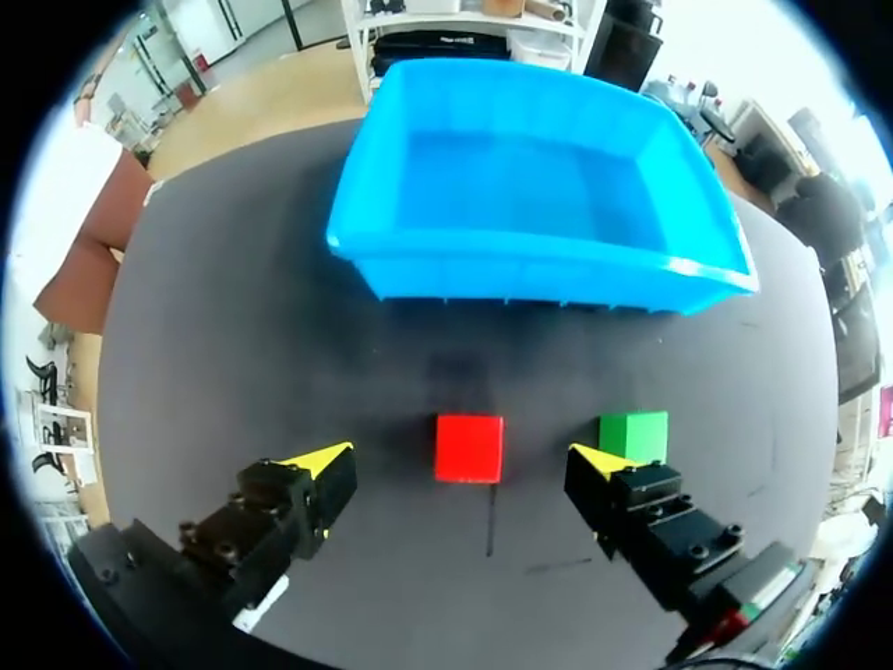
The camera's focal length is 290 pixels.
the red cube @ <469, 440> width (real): 3 centimeters
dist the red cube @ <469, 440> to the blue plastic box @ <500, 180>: 17 centimeters
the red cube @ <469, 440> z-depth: 13 centimeters
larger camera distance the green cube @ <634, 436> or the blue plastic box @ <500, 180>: The blue plastic box
